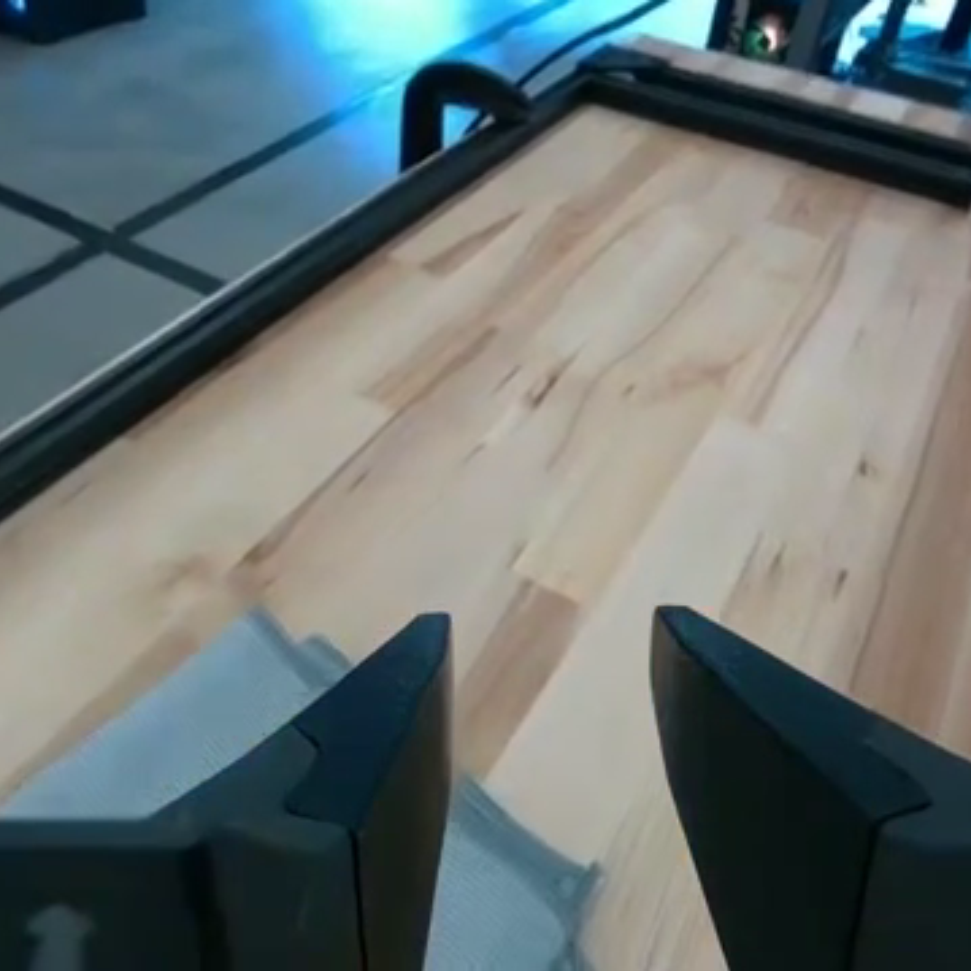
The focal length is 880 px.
**Question:** Tell me the gap between the fingertips and the grey-blue cloth at column 179, row 745. (in meters) No need to be exact.
**Answer:** Around 0.20 m to the grey-blue cloth at column 179, row 745.

